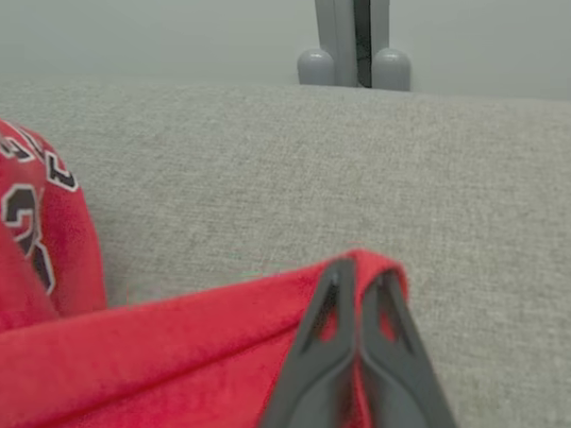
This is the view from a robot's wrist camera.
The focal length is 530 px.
Depth estimate for the spot at pixel (172, 136), please.
approx. 224 millimetres

Is it the spot at pixel (505, 68) or the spot at pixel (509, 178) that's closer to the camera?
the spot at pixel (509, 178)

Based on this photo, what's the distance between the spot at pixel (295, 240) and the spot at pixel (134, 110)?
approx. 128 millimetres

distance from the spot at pixel (509, 178) to the spot at pixel (505, 68)?
approx. 365 millimetres

Compute the depth of the spot at pixel (97, 147) in camera coordinates.
approx. 222 millimetres

How big is the depth gap between the spot at pixel (134, 110) and the spot at pixel (538, 200)?
approx. 91 millimetres

